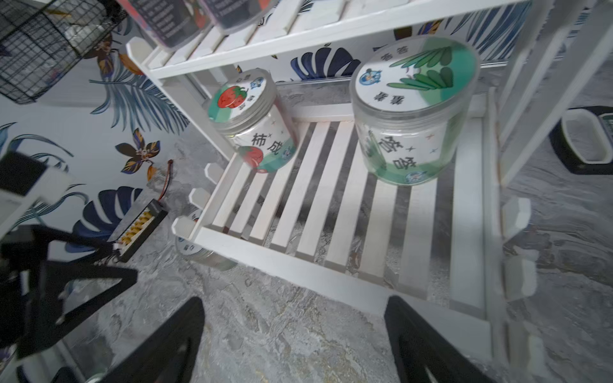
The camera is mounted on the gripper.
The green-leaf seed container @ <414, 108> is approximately 8 cm in width.
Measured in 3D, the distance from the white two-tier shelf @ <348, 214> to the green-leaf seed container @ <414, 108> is 11 cm.
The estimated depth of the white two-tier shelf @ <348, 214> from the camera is 21 cm.
